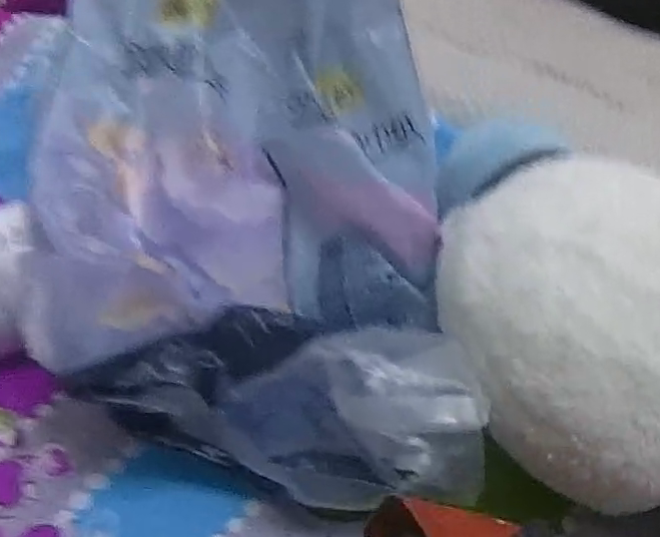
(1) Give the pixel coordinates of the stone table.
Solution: The camera can't see the stone table from here.
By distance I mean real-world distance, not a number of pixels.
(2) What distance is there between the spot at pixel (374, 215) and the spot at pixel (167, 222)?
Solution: Estimated: 8.1 centimeters.
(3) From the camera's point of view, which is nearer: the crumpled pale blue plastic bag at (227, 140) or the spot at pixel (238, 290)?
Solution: I'd say the spot at pixel (238, 290).
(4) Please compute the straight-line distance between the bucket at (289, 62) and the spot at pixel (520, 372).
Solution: I don't see a bucket.
